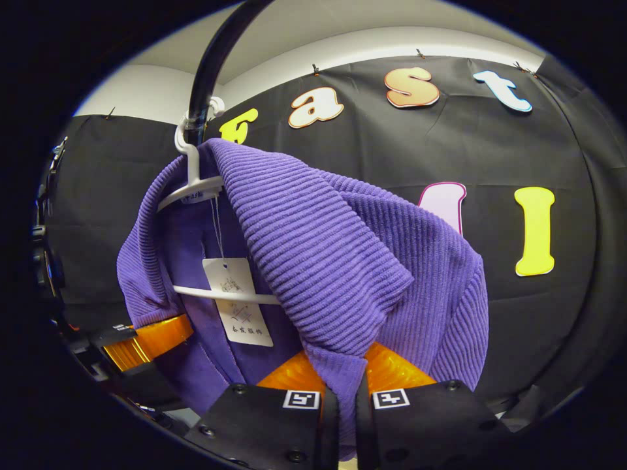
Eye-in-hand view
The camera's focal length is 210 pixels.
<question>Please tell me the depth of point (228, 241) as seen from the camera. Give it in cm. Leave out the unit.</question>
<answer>13.8</answer>
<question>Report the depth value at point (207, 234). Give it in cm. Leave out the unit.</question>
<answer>14.7</answer>
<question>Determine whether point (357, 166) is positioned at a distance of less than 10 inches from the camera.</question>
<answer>No</answer>
